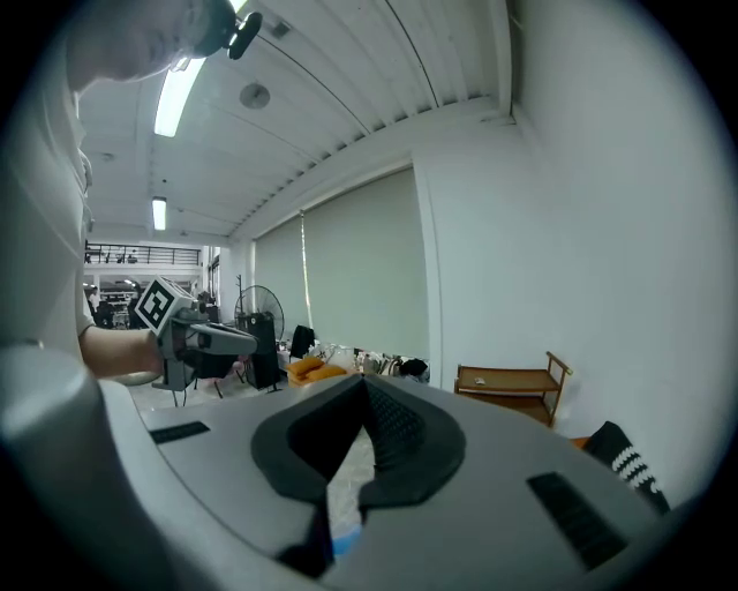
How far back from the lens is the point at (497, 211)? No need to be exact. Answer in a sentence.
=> The camera is 110 cm from the point at (497, 211).
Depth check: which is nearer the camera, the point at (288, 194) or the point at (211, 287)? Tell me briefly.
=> Should be the point at (288, 194).
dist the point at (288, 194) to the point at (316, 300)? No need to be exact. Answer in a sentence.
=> It's about 165 cm.
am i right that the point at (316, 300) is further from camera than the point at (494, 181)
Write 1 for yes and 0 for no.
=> 1
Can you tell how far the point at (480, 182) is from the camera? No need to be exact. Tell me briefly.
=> Maybe 115 cm.
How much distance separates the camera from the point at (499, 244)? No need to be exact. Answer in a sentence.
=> It's roughly 111 cm from the lens.
